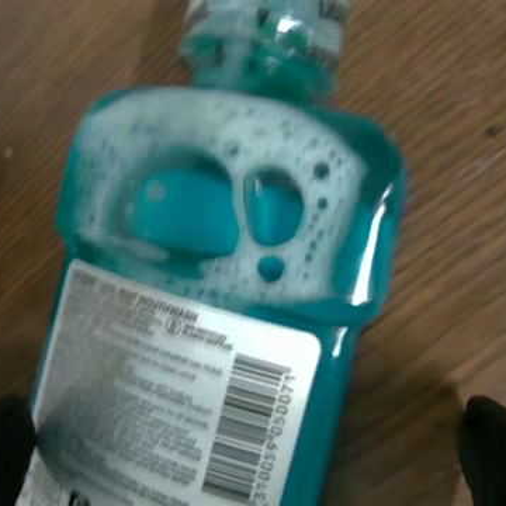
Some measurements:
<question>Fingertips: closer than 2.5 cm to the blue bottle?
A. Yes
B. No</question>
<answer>B</answer>
